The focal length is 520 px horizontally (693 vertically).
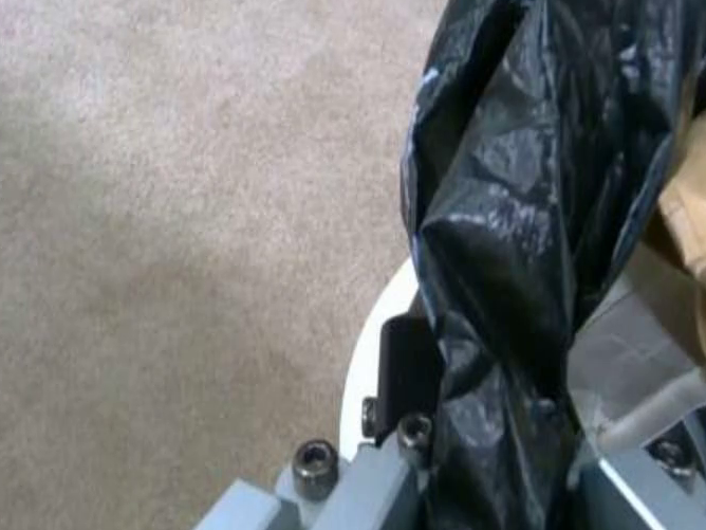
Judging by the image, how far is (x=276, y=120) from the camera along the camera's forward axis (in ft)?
2.582

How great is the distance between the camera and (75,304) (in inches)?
23.10

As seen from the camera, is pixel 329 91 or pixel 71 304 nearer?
pixel 71 304

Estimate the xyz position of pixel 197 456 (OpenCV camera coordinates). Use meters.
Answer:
(-0.150, 0.140, 0.512)

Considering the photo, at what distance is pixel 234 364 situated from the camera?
1.867 ft

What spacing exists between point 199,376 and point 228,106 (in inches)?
13.68

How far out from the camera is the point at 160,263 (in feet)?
2.059

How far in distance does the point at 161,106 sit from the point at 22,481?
423mm

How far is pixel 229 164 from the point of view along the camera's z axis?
0.725 meters

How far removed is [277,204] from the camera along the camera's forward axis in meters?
0.698

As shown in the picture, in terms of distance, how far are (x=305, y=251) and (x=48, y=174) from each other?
0.322 meters

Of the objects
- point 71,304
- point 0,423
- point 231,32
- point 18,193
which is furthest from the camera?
point 231,32

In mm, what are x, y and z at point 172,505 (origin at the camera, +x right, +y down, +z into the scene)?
(-165, 166, 486)

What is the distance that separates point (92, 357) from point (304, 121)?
38.5 centimetres

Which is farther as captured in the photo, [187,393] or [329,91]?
[329,91]

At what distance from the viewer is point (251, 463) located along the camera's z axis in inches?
20.21

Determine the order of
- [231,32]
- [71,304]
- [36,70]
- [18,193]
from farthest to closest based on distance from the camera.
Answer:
[231,32]
[36,70]
[18,193]
[71,304]

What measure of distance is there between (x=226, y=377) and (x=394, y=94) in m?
0.466

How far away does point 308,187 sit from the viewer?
0.721 metres

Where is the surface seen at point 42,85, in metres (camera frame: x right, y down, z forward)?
(-0.420, -0.182, 0.761)

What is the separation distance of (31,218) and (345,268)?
36.4 cm

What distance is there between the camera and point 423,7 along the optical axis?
3.315 ft

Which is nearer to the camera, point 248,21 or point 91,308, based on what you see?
point 91,308
